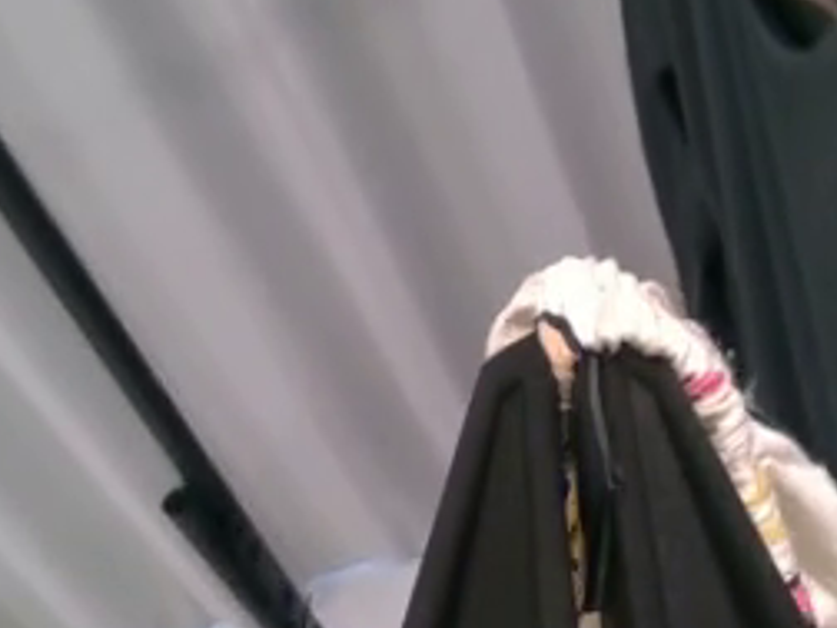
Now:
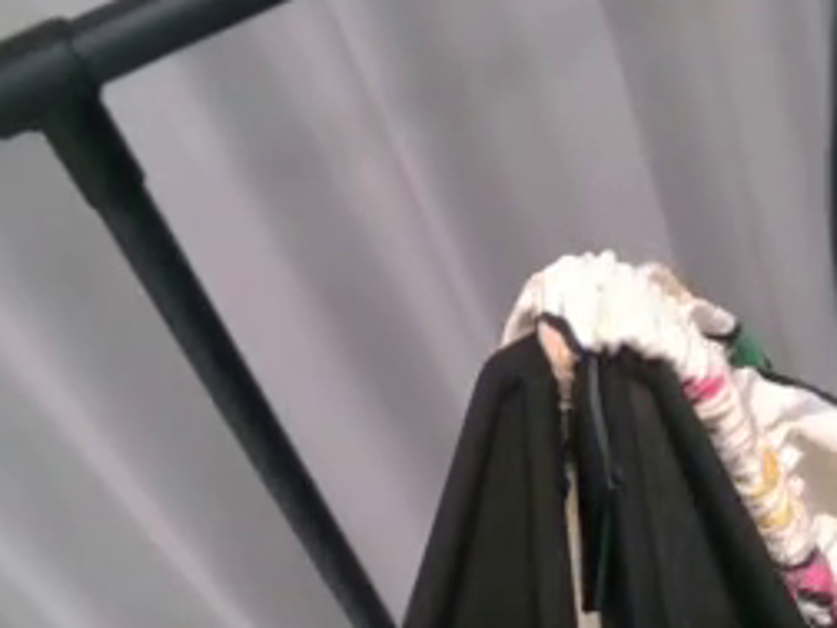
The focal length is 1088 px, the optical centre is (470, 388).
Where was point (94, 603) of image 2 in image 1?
[21, 516]
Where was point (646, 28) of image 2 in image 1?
out of view
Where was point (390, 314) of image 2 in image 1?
[294, 232]
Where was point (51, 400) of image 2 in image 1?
out of view
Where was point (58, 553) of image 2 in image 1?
out of view
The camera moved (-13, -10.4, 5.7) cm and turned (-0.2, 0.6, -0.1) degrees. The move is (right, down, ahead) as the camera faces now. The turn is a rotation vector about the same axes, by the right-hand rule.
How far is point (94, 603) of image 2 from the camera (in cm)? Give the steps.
Same point in image 1: (21, 516)
Lens distortion: small
Corrected for the turn = (21, 516) rotated by (0.2, -0.6, 0.1) degrees = (8, 512)
Shift in y = 512 - 603 = -91 px
Pixels from centre = 512 - 388 = 124 px
Depth = (focal length * move down - pixels from centre * move ahead) / shift = (1088 * (-10.4) - 124 * 5.7) / (-91) = (-11315.2 - 706.8) / (-91) = -12022 / (-91) = 132.1 cm
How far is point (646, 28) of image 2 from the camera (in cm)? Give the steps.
Same point in image 1: out of view, so can't triangulate
Depth ~ 109.0 cm
